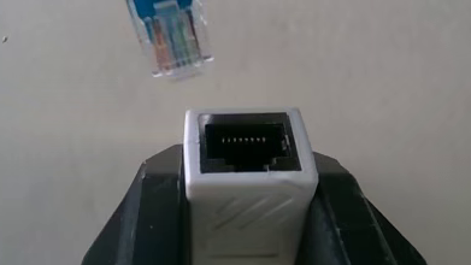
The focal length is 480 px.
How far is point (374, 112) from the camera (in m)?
0.125
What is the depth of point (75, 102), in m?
0.123
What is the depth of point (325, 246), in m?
0.068
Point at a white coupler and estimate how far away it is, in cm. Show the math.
Position in the image: (245, 206)
Edges: (189, 204), (309, 201)
Size in pixels = √((309 - 189)² + (204 - 201)²) = 120 px
True size ≈ 1.9 cm
Distance = focal length · true size / size in pixels = 480 · 1.9 / 120 = 7.6 cm
